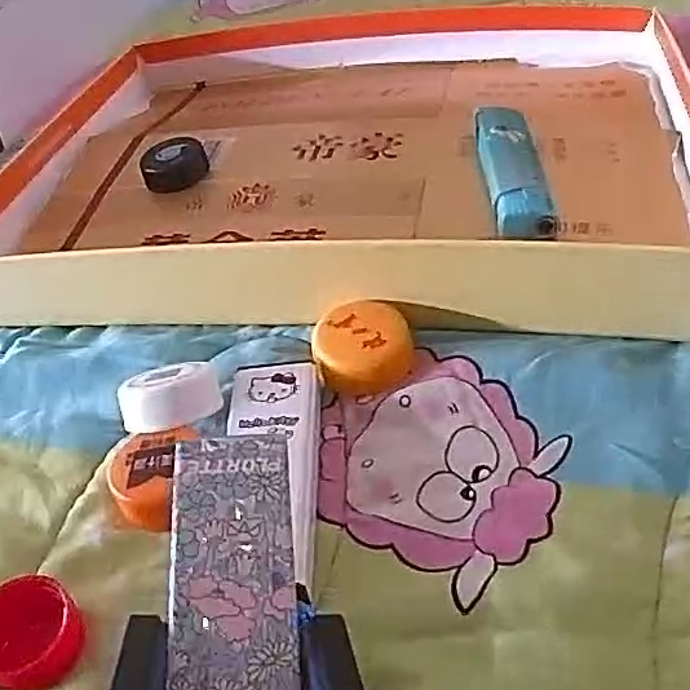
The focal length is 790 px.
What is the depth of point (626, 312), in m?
0.212
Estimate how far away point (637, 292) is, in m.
0.206
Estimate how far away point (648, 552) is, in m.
0.172
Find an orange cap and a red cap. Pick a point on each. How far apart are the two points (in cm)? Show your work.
Orange cap: at (359, 339), depth: about 23.1 cm
Red cap: at (22, 636), depth: about 19.6 cm
Gap across the image: about 12.2 cm
Depth gap = 23.1 - 19.6 = 3.5 cm
Straight-line distance = sqrt(gap across the image^2 + depth gap^2) = sqrt(12.2^2 + 3.5^2) = 12.7 cm
